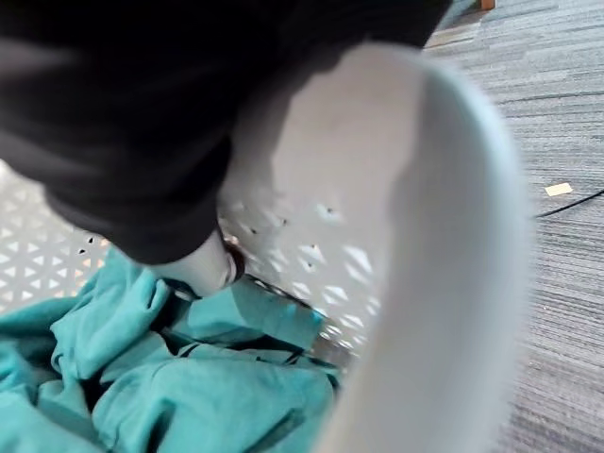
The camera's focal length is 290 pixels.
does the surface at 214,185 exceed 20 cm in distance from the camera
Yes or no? no
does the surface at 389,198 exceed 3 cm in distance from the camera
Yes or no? yes
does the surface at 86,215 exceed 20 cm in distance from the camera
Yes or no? no
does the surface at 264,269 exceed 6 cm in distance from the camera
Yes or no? yes
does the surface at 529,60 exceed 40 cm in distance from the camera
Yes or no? yes
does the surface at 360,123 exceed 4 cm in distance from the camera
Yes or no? yes
